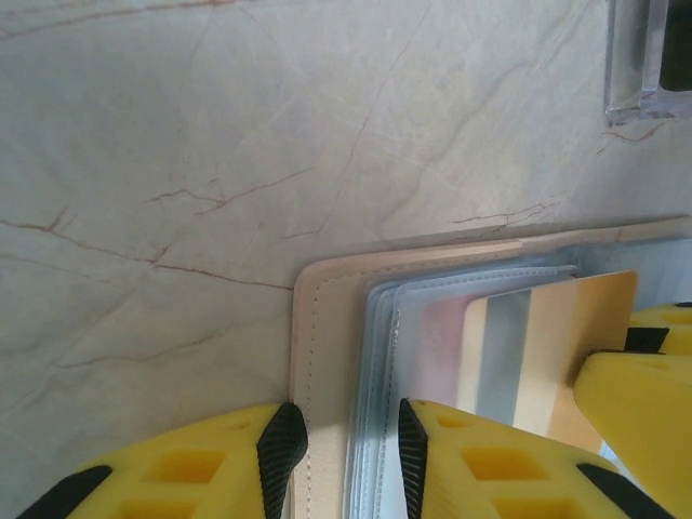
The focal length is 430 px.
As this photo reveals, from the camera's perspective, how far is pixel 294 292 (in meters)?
0.082

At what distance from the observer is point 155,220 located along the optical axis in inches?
2.58

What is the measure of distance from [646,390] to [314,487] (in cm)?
7.9

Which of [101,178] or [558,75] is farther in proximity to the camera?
[558,75]

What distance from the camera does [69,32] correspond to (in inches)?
2.10

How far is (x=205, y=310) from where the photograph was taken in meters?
0.075

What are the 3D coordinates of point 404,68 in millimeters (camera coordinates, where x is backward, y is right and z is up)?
(-78, 12, 35)

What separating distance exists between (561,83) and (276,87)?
7.1cm

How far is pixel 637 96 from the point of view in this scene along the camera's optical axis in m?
0.114

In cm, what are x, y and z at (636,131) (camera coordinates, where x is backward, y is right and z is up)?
(-11.9, 8.4, 3.7)

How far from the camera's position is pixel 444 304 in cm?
9.5

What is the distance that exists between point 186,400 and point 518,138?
9.0 centimetres

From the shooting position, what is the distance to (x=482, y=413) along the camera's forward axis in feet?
0.363

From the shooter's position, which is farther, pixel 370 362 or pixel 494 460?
pixel 370 362

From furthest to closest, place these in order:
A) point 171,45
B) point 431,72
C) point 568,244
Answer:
point 568,244, point 431,72, point 171,45

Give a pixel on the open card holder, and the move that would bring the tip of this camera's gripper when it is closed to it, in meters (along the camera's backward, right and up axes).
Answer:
(324, 357), offset (0.004, -0.004, 0.015)

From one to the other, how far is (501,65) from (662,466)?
92 millimetres

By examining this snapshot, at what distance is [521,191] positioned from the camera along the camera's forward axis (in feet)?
0.342
